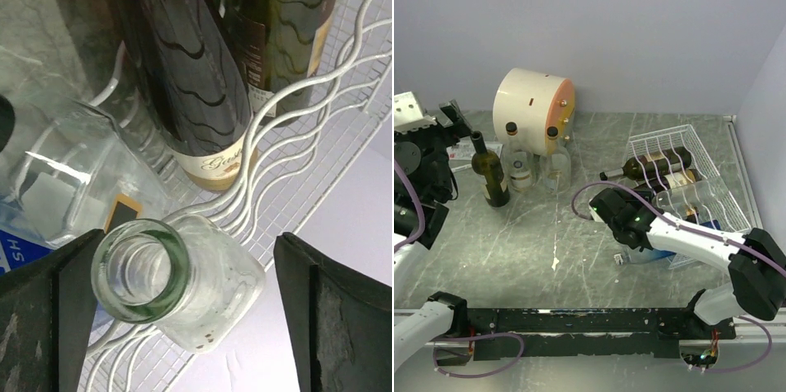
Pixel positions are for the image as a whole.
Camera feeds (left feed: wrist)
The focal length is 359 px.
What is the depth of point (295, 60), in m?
0.267
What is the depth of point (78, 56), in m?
0.204
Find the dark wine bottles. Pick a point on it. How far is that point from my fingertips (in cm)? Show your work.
Where the fingertips would meet: pixel (190, 237), depth ≈ 14.9 cm
Dark wine bottles: pixel (195, 87), depth ≈ 20.6 cm
Forward = object depth − fingertip depth = 20.6 − 14.9 = 5.7 cm
Right of the fingertips ≈ 0.0 cm
Down from the fingertips ≈ -7.9 cm
Straight-line distance = √(forward² + right² + down²) = √(5.7² + 0.0² + (-7.9)²) = 9.7 cm
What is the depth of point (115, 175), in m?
0.168
